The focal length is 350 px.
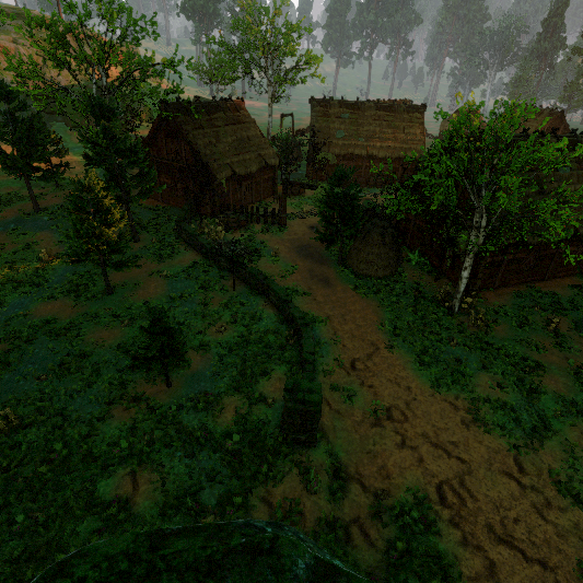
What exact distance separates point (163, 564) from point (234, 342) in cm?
1101

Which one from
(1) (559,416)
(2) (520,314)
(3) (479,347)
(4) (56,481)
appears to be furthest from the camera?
(2) (520,314)

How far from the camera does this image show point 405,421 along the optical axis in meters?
12.8

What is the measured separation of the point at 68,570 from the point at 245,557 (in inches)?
90.5

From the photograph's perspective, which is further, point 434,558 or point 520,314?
point 520,314

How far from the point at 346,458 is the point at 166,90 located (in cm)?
2421

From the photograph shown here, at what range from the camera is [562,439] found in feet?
39.5

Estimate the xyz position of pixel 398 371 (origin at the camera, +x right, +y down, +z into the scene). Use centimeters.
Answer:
(455, 332, 1480)

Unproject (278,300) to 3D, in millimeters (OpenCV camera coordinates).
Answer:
(-621, 381, 17782)

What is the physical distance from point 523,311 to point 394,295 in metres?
6.68

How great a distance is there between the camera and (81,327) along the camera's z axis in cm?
1641

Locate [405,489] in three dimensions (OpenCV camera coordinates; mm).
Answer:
(3470, 5945, 10837)

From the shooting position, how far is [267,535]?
5829mm

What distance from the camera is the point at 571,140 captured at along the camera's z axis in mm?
20166

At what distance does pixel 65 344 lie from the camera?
15.5m

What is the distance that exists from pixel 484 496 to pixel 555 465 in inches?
114

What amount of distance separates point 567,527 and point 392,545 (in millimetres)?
4931

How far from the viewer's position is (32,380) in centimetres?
1394

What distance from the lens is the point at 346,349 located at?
16.3 metres

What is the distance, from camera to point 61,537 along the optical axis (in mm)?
9551

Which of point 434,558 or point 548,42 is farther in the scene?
point 548,42

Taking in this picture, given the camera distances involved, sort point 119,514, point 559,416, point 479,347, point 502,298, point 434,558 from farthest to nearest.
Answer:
1. point 502,298
2. point 479,347
3. point 559,416
4. point 119,514
5. point 434,558

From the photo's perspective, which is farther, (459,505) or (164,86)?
(164,86)
